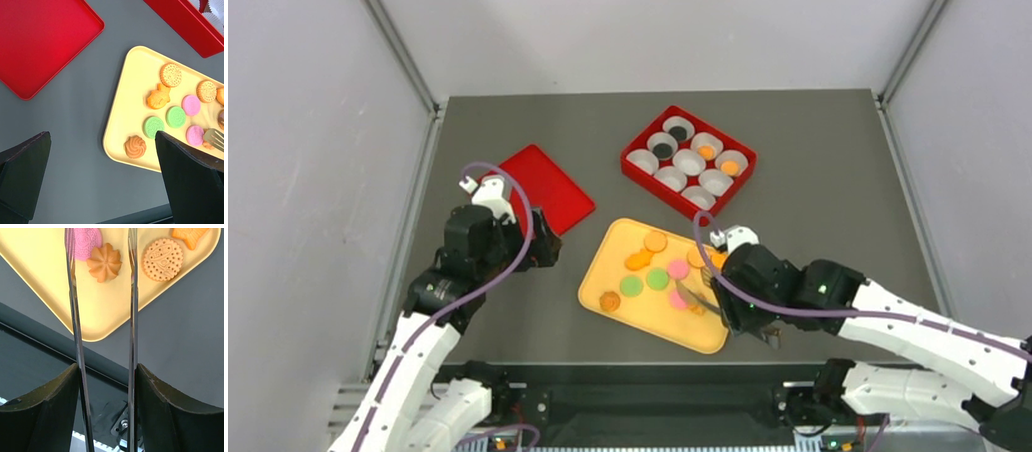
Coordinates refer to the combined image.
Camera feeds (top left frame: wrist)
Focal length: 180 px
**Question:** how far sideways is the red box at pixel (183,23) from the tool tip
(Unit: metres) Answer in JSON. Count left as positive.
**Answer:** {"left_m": -0.160}

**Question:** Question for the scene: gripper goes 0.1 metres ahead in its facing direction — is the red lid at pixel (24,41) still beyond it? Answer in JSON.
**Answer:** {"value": true}

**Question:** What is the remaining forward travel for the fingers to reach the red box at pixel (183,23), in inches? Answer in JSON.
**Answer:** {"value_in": 11.2}

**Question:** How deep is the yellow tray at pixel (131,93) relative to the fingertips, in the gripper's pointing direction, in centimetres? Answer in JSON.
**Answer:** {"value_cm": 16.9}

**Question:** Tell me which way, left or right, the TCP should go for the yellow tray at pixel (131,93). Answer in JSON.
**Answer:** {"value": "right"}

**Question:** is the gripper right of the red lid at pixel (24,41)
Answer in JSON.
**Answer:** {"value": true}

